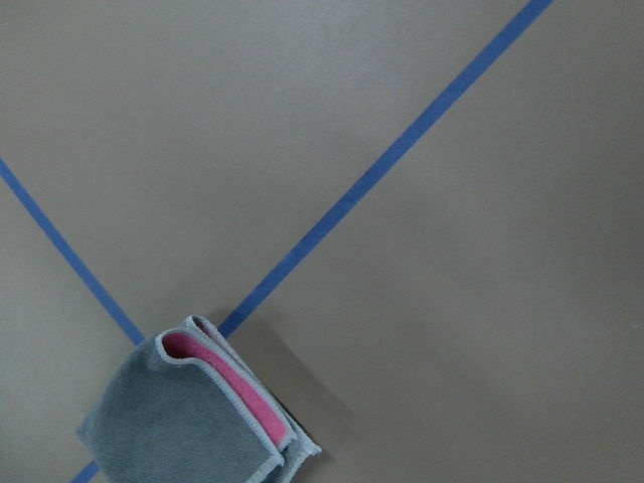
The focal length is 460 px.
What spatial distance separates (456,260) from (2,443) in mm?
387

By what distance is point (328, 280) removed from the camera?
30.3cm

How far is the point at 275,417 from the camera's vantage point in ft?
0.95

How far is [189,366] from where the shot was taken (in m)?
0.30

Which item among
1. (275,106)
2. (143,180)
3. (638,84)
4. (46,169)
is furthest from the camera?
(46,169)

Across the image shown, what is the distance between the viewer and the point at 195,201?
33.2cm

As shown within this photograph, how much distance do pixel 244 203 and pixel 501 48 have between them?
0.622 ft

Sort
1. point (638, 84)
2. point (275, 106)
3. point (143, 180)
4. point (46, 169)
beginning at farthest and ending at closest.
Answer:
point (46, 169), point (143, 180), point (275, 106), point (638, 84)

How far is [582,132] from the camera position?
26.4 centimetres

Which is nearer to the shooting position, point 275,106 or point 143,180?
point 275,106

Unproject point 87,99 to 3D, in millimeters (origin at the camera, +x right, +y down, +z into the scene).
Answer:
(-183, -110, 361)

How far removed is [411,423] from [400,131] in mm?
181

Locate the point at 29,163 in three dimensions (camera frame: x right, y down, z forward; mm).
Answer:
(-238, -62, 376)

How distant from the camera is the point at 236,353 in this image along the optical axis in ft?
1.05

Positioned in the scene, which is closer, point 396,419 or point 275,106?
point 396,419

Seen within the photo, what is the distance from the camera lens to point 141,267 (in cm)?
34.3

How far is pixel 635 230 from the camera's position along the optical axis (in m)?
0.26

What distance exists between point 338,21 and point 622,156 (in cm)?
19.0

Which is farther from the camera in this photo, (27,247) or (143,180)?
(27,247)

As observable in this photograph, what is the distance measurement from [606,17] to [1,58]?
1.474 ft

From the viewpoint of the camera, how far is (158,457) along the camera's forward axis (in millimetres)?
309

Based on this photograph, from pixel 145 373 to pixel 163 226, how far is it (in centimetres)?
10.3

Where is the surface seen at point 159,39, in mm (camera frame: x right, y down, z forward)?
(-121, -149, 344)
